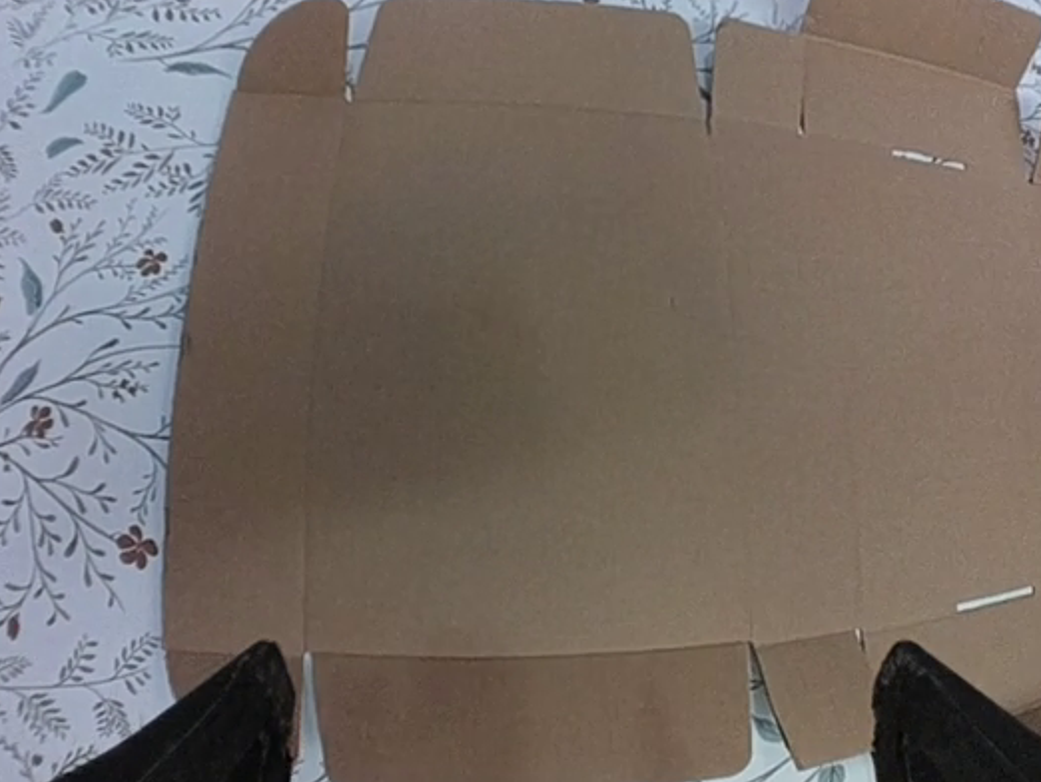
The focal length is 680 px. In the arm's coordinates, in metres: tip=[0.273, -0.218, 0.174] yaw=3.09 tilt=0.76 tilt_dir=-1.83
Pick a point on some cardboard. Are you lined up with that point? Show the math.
Cardboard: pixel (595, 388)
Going straight down, the gripper lands at: (501, 604)
Offset right in the picture ≈ 0.038 m
Offset up in the picture ≈ 0.090 m
Picture right, in the arm's axes = (cos(yaw), sin(yaw)) = (cos(3.09), sin(3.09)) = (-0.999, 0.052)
Picture up, in the arm's axes = (-sin(yaw), cos(yaw)) = (-0.052, -0.999)
Move = offset right × picture right + offset up × picture up = 0.038 × (-0.999, 0.052) + 0.090 × (-0.052, -0.999) = (-0.043, -0.088) m
New position = tip + move = (0.273, -0.218) + (-0.043, -0.088) = (0.230, -0.306) m
Length of the move = √((-0.043)² + (-0.088)²) = 0.098 m
Lined up (within 0.02 m)? 0.098 ≥ 0.02, so no
